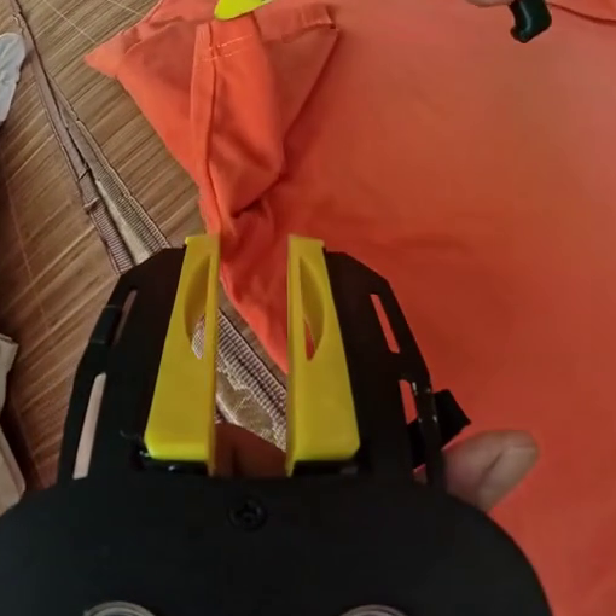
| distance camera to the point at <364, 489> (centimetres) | 5.9 |
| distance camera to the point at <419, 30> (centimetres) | 29.3 |
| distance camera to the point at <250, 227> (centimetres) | 25.4 |
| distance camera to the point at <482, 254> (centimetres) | 25.4 |
